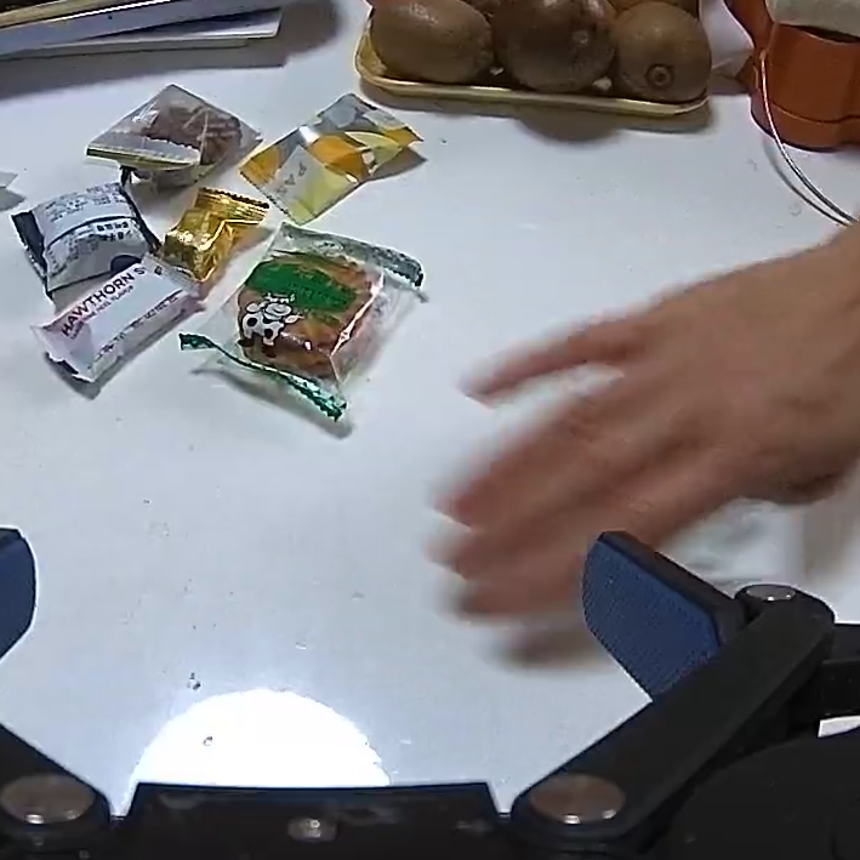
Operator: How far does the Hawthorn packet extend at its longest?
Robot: approx. 6.4 cm
